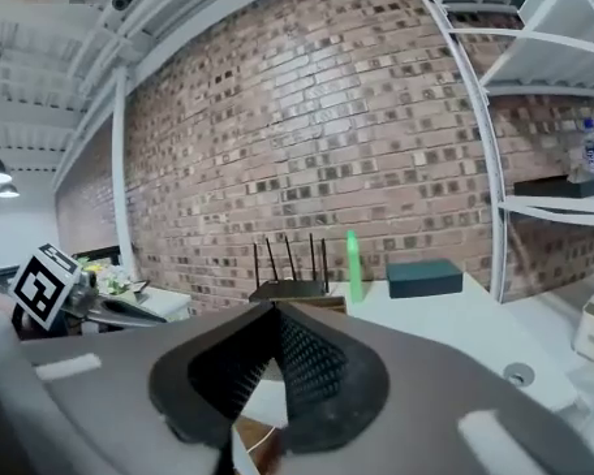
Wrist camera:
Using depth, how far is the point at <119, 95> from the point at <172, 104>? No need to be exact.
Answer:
63 cm
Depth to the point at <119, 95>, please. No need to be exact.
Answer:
93 cm
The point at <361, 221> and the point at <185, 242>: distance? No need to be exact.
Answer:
99 cm
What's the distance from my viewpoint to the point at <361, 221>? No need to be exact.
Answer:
74 cm
